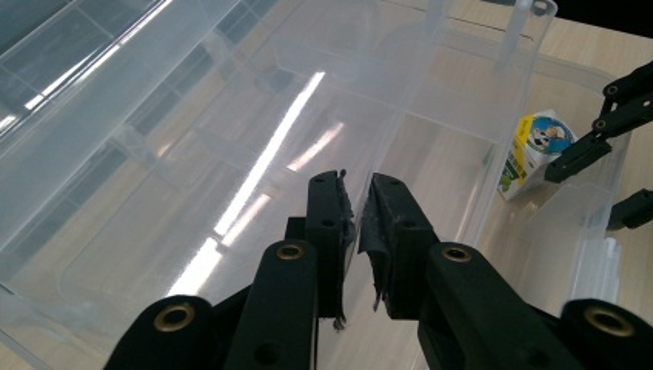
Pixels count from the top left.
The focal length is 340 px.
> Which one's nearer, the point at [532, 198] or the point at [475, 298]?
The point at [475, 298].
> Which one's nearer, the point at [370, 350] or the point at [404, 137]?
The point at [370, 350].
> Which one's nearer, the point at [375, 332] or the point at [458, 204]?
The point at [375, 332].
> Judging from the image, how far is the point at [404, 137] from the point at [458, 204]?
~9.0 centimetres.
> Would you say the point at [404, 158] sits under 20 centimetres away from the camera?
Nope.
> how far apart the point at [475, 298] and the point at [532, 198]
~30.4 centimetres.
